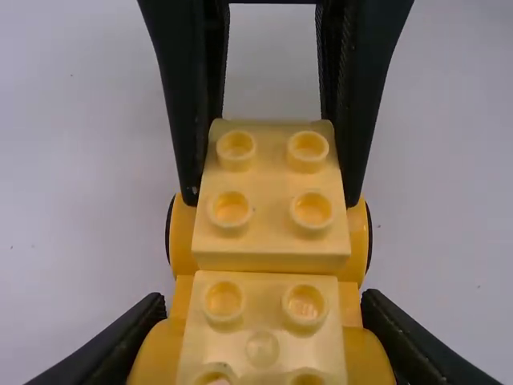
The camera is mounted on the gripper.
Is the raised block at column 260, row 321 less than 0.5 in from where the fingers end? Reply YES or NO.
NO
